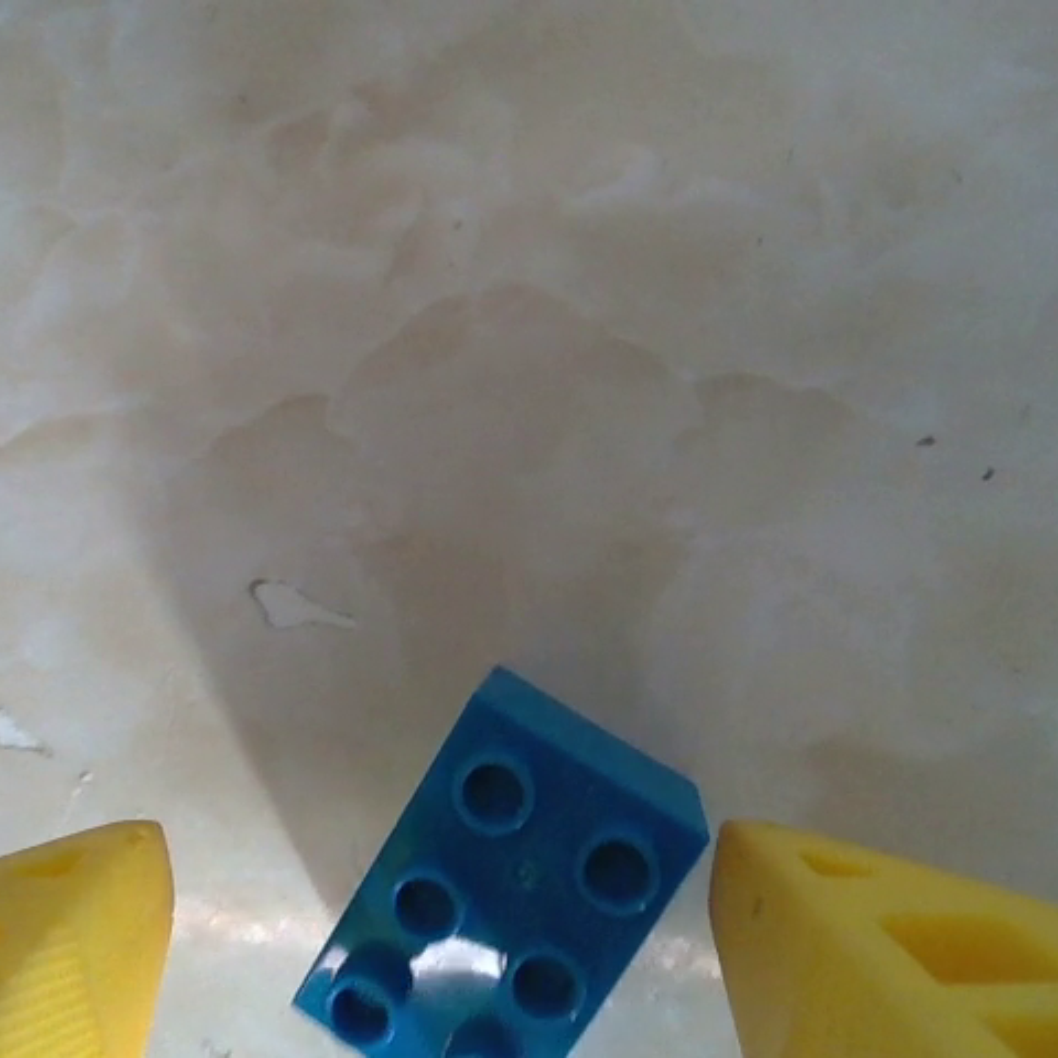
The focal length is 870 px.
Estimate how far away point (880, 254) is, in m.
0.11
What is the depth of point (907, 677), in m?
0.11
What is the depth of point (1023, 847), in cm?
10.8
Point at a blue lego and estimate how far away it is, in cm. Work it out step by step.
Location: (503, 884)
Opposite edges: (389, 836), (622, 974)
Apparent span = sqrt((622 - 389)^2 + (974 - 836)^2) = 271 px
Actual span: about 3.1 cm
Distance from the camera = focal length * actual span / apparent span = 870 * 3.1 / 271 = 10.0 cm
